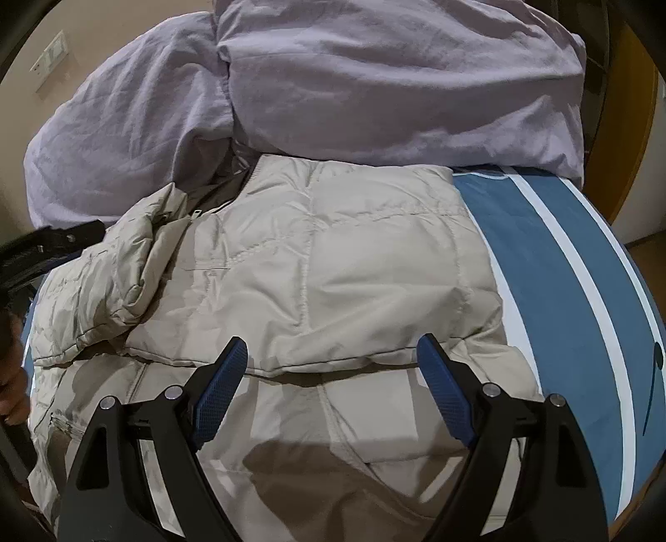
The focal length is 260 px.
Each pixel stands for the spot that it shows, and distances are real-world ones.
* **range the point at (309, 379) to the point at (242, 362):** 0.044 metres
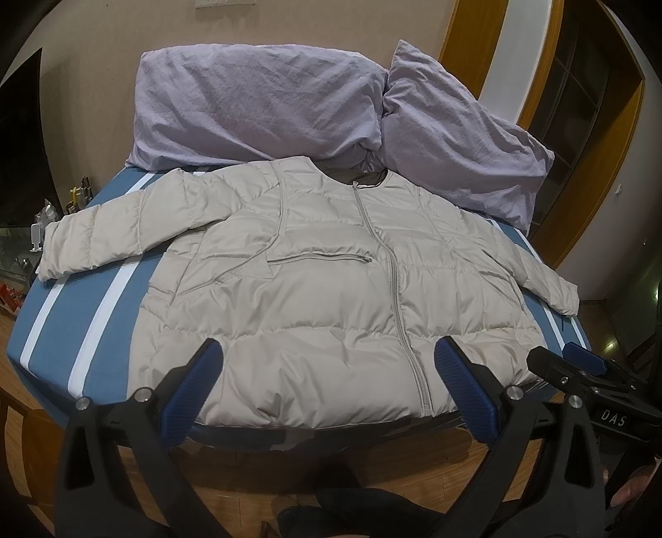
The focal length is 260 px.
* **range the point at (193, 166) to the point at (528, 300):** 0.792 metres
